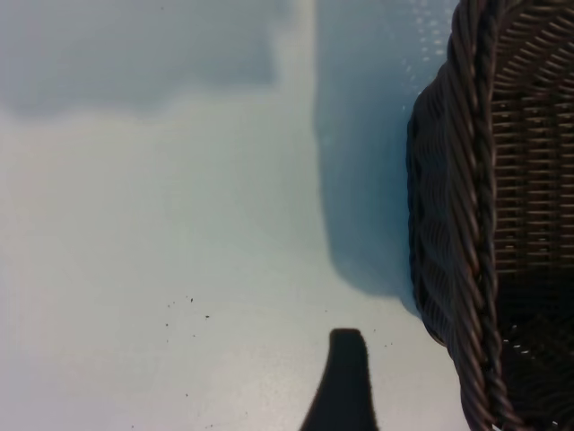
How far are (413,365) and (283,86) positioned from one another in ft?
0.671

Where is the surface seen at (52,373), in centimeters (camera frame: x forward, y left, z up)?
(27.5, 14.1, -10.0)

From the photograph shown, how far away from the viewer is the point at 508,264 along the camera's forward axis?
0.305 m

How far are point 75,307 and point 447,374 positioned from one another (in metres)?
0.246

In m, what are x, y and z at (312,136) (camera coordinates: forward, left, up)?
(0.288, -0.012, 0.041)

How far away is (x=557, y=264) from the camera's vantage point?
307 mm

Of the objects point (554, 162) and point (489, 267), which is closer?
point (489, 267)

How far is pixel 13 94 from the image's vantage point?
258 millimetres

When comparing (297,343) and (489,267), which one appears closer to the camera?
(489,267)

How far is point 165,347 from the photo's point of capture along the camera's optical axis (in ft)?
0.932

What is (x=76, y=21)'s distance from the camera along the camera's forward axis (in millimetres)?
259

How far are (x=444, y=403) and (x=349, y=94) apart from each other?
22.3cm

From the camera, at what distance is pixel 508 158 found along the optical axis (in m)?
0.293

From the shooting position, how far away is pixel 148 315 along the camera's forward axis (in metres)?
0.280

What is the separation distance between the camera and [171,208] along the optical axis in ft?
0.908

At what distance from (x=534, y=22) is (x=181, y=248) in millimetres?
230

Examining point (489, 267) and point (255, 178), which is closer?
point (489, 267)

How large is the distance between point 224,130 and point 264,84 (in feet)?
0.119

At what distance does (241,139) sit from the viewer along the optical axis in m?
0.280

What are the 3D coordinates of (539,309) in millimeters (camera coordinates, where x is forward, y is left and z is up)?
(307, -162, -69)

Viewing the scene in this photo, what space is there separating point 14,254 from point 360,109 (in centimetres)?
22.1
